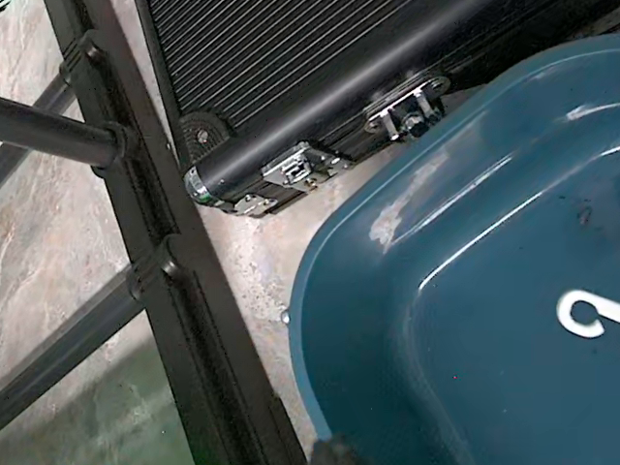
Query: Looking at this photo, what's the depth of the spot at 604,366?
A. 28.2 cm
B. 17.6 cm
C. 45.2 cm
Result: A
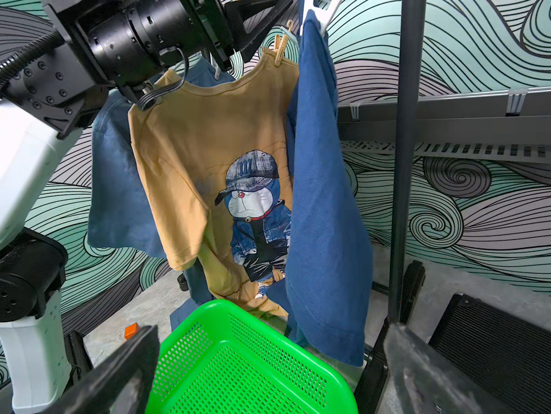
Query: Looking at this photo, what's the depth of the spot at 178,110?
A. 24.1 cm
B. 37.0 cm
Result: B
